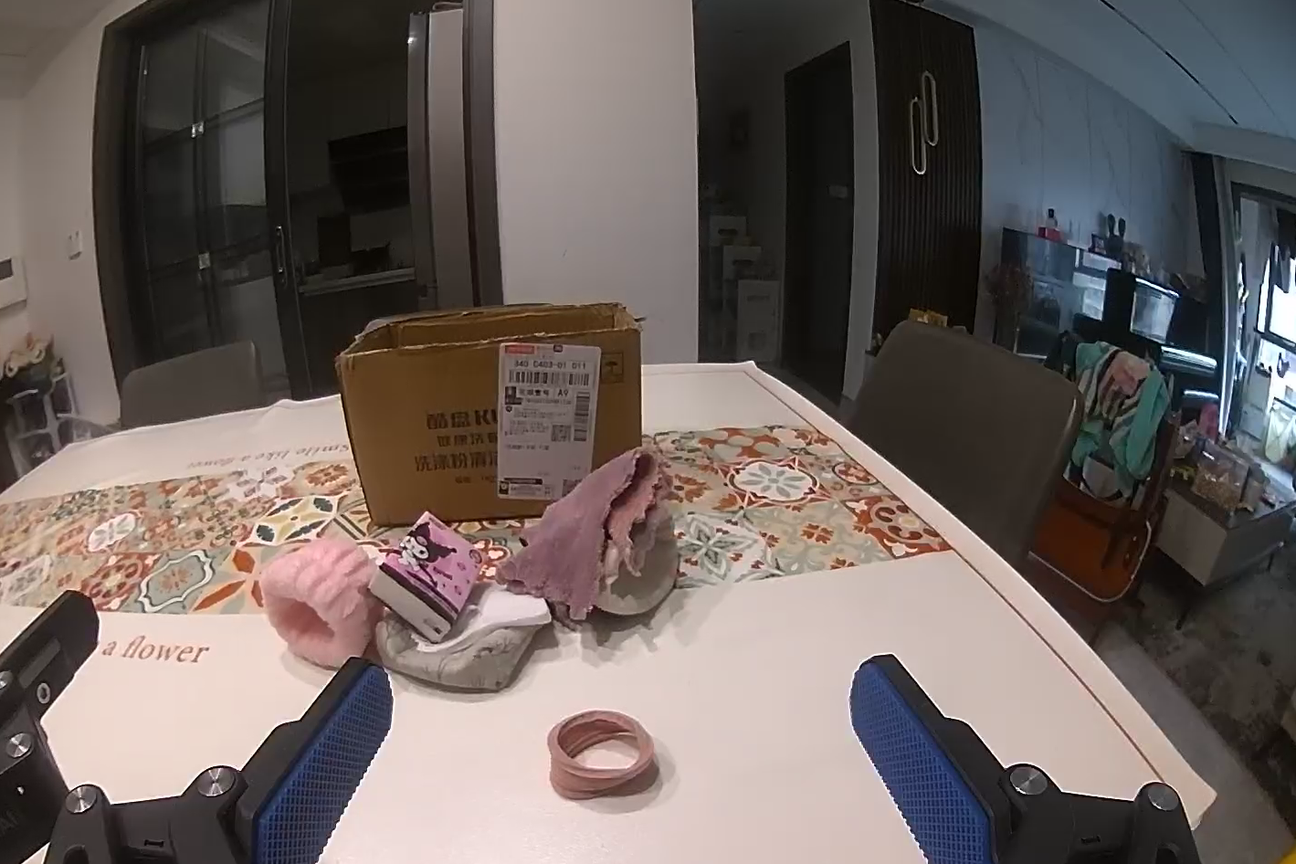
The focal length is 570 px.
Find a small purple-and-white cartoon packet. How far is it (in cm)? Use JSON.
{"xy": [426, 577], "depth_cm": 30.2}
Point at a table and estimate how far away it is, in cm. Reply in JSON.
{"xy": [839, 626], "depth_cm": 32.7}
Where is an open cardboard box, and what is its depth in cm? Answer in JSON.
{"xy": [492, 434], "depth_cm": 41.9}
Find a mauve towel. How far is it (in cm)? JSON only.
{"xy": [588, 534], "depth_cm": 32.6}
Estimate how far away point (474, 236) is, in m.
1.495
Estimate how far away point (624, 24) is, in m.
1.214
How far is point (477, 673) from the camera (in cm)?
28.1
